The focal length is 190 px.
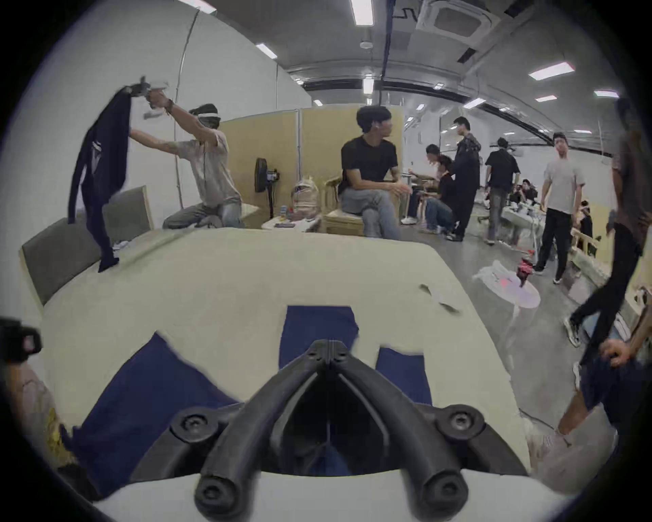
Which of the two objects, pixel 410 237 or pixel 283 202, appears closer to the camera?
pixel 283 202

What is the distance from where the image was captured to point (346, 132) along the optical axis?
60.14 inches

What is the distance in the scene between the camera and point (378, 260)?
679mm

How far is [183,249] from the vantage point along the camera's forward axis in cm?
76.8

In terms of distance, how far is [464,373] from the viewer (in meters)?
0.27

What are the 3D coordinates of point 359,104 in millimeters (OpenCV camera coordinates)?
(306, -1433, 1373)

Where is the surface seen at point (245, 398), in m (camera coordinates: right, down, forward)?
(-0.129, 0.220, 0.243)

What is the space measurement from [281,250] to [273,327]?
40.5 cm

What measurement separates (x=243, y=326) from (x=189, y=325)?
0.14m

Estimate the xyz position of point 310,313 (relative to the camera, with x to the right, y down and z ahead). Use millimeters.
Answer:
(-36, 118, 431)

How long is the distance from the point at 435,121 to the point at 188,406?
8205 millimetres

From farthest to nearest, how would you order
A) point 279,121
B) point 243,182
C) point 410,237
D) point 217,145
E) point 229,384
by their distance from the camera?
point 410,237 → point 243,182 → point 279,121 → point 217,145 → point 229,384

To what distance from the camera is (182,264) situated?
63.0 centimetres

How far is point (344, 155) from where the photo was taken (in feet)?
4.16

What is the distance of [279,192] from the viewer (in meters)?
1.85

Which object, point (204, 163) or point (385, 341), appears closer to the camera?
point (385, 341)

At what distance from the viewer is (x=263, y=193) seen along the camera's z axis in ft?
6.07

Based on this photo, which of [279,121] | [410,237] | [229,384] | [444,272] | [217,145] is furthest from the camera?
[410,237]

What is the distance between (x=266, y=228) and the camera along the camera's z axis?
147.7 centimetres

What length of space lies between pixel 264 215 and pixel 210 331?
171.0 centimetres

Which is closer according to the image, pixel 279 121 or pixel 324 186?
pixel 324 186

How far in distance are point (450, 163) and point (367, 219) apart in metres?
1.96

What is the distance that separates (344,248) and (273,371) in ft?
1.86
